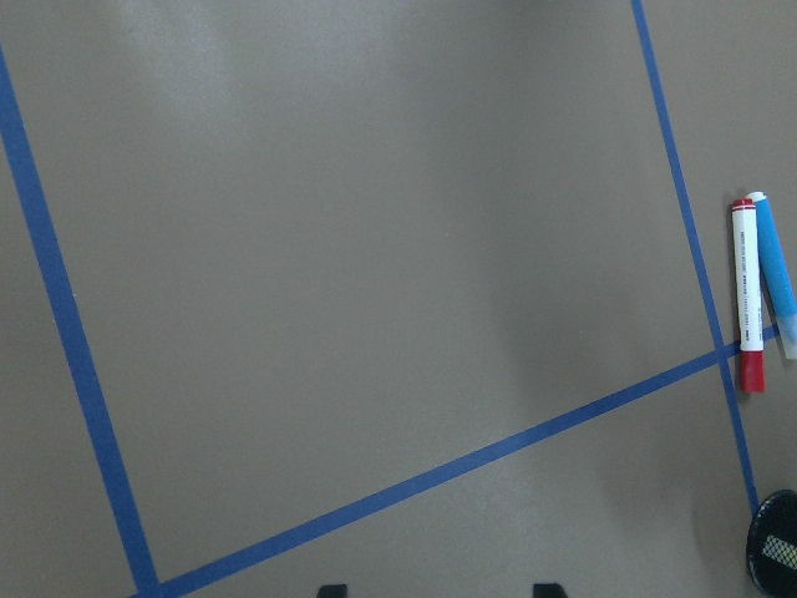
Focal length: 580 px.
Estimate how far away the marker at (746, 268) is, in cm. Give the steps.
Physical size: about 14.2 cm
Opposite edges: (743, 199), (754, 391)
Size in pixels = sqrt((754 - 743)^2 + (391 - 199)^2) = 192 px
Distance = focal length * physical size / size in pixels = 580 * 14.2 / 192 = 42.9 cm
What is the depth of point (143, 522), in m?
0.276
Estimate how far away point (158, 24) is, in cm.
28.7
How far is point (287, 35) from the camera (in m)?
0.312
